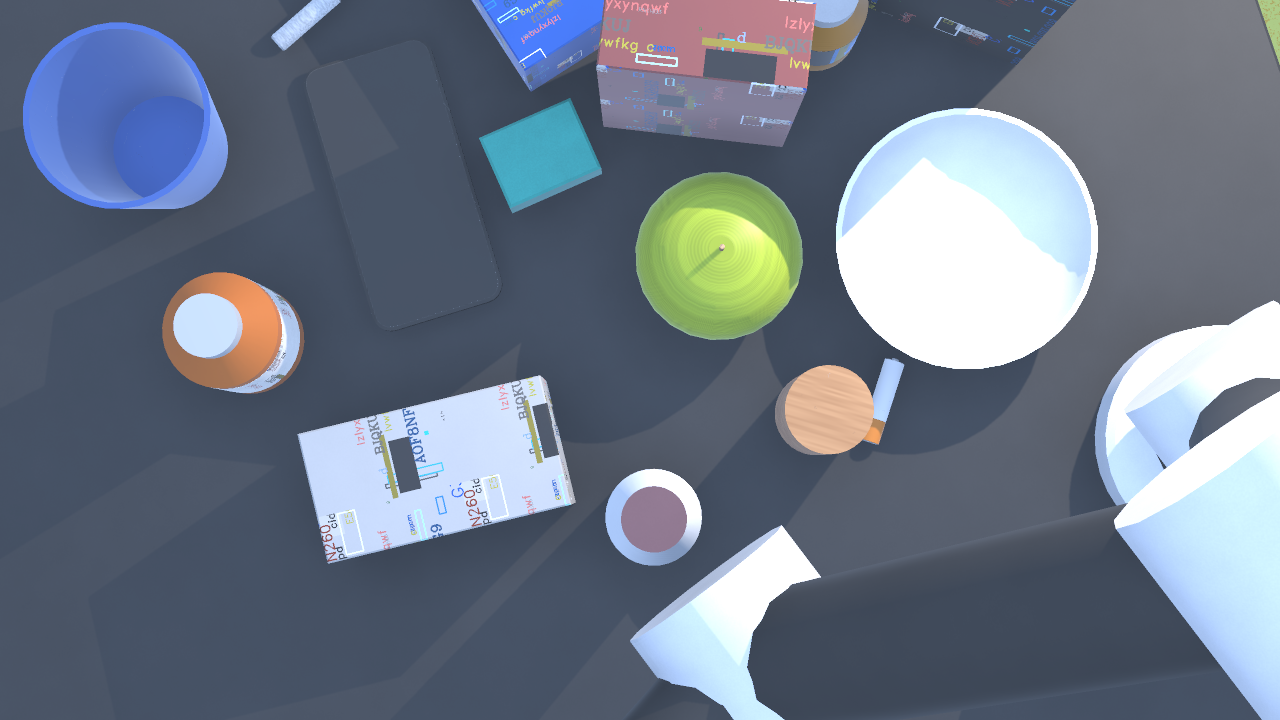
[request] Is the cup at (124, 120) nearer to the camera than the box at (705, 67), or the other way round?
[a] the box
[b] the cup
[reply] a
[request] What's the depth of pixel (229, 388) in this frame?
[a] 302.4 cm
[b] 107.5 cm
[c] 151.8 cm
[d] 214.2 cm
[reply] b
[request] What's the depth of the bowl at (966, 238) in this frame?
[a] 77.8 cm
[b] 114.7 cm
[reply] b
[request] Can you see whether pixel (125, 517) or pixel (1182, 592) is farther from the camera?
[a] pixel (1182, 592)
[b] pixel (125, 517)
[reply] b
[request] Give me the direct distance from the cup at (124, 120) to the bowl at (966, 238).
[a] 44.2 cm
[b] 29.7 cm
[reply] a
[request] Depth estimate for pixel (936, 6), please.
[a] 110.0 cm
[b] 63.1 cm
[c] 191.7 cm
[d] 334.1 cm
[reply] a
